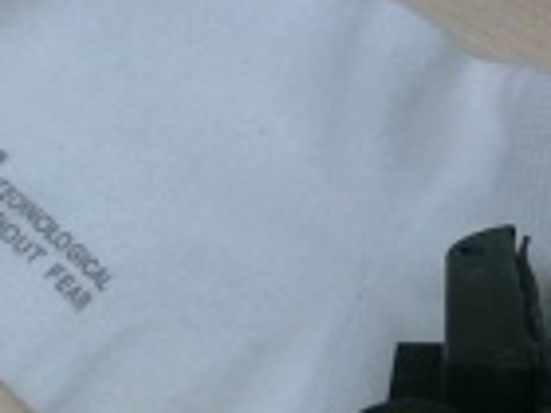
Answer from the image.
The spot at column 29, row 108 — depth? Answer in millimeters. 145 mm
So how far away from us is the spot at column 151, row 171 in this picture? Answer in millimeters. 129 mm
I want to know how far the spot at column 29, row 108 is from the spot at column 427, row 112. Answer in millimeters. 63 mm
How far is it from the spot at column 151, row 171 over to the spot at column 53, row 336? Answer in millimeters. 28 mm
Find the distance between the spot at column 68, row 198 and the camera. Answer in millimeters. 129 mm
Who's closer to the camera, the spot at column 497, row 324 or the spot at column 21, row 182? the spot at column 497, row 324
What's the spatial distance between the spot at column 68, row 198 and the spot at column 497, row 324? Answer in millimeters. 73 mm
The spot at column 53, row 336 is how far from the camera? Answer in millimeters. 133 mm
